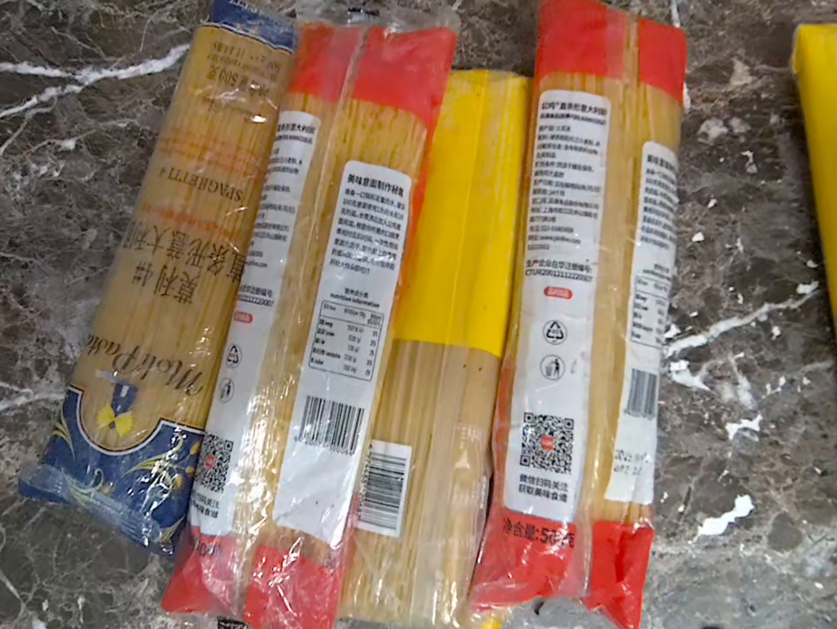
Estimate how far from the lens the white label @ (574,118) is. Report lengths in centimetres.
29.3 cm
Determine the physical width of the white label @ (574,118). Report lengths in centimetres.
3.3 cm
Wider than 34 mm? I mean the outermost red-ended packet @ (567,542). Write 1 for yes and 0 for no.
1
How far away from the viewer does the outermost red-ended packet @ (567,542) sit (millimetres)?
258 mm
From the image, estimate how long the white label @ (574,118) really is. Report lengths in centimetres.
18.9 cm
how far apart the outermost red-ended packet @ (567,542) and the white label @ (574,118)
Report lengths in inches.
7.3 in
